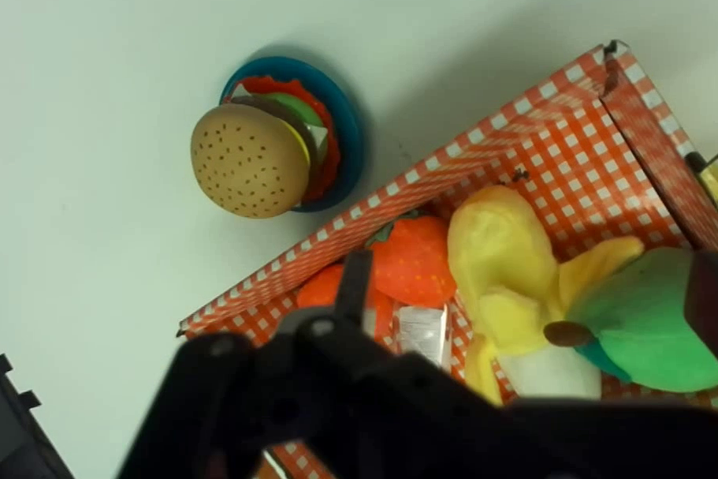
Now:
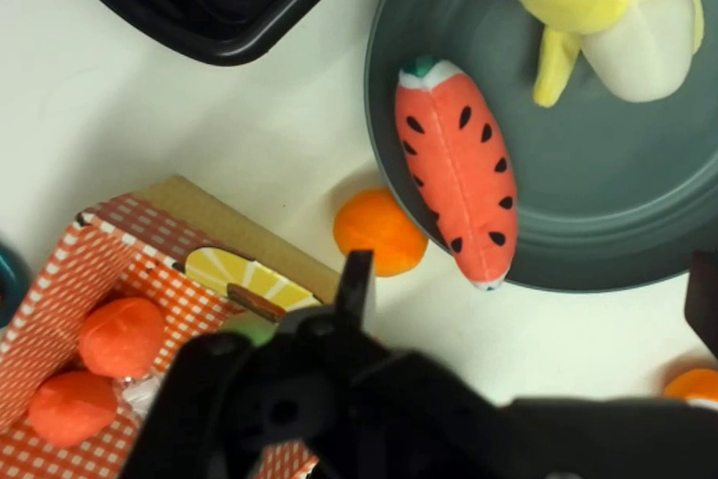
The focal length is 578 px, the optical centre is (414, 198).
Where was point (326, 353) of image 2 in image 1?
on the gripper
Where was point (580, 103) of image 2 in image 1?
out of view
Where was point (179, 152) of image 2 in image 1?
hidden
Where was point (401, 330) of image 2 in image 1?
out of view
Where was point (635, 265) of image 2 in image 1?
out of view
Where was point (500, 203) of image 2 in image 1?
out of view
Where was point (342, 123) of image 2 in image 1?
out of view
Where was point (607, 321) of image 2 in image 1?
out of view
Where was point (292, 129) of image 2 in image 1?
out of view
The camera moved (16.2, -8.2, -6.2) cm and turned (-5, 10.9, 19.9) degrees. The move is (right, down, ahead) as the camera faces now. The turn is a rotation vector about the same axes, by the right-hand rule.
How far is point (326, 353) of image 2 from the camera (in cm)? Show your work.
Match in image 1: it moves with the camera, so can't triangulate
Estimated depth ≈ 10.8 cm
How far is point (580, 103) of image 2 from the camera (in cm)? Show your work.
Match in image 1: out of view, so can't triangulate
Estimated depth ≈ 32.6 cm
